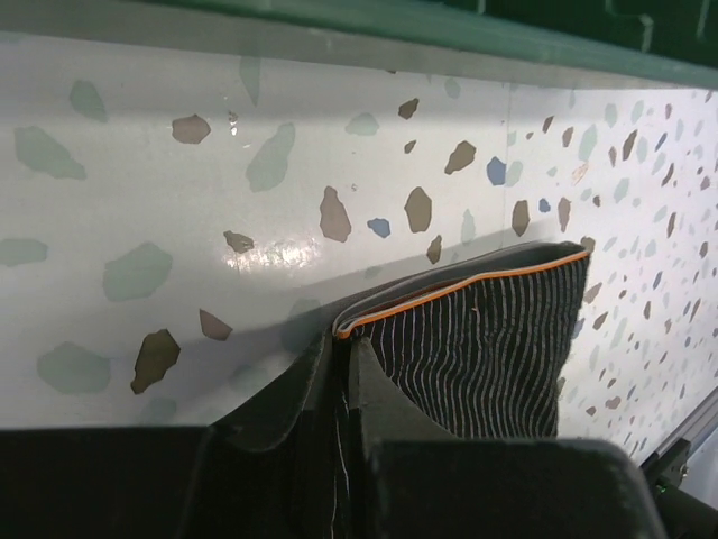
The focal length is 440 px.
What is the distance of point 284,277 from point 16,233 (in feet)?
0.241

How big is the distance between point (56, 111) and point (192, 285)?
2.18 inches

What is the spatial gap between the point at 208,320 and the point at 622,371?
34.8cm

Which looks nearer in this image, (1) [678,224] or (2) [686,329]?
(1) [678,224]

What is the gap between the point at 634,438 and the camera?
423mm

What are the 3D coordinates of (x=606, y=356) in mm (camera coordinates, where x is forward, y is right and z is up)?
(331, 183, -64)

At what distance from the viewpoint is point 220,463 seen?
0.111 ft

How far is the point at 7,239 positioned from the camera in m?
0.103

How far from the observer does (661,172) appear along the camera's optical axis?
30.7 centimetres

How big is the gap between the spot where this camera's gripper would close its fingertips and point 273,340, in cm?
2.5

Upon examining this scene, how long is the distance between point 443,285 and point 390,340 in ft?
0.110

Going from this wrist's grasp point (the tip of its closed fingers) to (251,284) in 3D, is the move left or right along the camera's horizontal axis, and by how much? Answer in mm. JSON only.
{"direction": "left", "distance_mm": 29}

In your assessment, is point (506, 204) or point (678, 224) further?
point (678, 224)

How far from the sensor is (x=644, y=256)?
0.326 metres

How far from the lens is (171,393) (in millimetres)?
136

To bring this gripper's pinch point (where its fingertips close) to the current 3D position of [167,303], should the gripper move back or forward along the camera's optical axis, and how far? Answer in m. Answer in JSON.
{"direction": "back", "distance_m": 0.019}

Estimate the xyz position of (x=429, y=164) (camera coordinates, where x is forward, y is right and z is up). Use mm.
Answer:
(176, 25, 44)

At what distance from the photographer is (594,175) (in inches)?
9.98

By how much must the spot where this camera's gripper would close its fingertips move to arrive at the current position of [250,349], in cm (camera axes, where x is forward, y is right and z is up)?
(0.1, -3.1, -0.2)

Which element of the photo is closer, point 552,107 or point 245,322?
point 245,322

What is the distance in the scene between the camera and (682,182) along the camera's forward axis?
33.5 centimetres

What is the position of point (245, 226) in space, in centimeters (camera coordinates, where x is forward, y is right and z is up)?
(13.7, -3.8, 1.5)

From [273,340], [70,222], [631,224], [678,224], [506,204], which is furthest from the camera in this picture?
[678,224]

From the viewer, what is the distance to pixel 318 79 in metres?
0.139

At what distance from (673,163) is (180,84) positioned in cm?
34.1

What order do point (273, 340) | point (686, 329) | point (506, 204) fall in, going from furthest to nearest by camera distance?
point (686, 329), point (506, 204), point (273, 340)

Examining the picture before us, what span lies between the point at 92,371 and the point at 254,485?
0.101m
